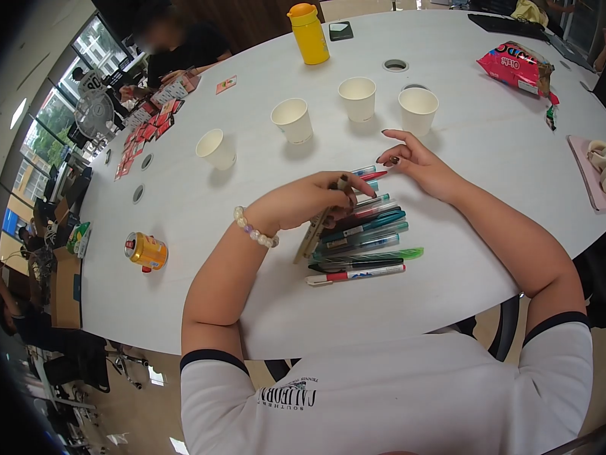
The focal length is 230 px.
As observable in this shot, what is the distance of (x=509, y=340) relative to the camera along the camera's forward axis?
318mm

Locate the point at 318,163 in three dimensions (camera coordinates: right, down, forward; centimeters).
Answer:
(2.7, -11.4, 40.7)

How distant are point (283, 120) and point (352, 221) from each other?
219 millimetres

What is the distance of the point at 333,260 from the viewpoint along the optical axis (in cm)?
33.7

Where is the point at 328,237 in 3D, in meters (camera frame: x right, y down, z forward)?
(0.038, 0.015, 0.345)

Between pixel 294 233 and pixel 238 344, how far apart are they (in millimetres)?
200

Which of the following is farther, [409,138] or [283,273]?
[283,273]

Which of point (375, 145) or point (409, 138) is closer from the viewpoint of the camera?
point (409, 138)

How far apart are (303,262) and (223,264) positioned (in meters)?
0.124

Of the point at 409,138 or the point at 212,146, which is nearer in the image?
the point at 409,138

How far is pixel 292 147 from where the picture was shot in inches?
16.90

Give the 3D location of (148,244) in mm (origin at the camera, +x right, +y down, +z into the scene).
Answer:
(-309, 38, 388)

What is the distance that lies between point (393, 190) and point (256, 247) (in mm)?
225

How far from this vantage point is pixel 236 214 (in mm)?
264

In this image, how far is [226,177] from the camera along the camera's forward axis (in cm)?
46.0

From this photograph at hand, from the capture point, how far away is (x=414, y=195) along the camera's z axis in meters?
0.331

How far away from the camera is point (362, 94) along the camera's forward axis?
365mm

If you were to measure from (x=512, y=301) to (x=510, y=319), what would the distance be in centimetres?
4.4

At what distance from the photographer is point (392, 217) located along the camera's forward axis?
0.327 metres

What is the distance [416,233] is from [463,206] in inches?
3.22

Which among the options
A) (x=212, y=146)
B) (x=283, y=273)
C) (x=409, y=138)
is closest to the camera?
(x=409, y=138)

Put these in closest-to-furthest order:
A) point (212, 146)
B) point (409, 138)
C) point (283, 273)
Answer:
point (409, 138)
point (283, 273)
point (212, 146)

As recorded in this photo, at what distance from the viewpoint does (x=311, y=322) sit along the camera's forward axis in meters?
0.312
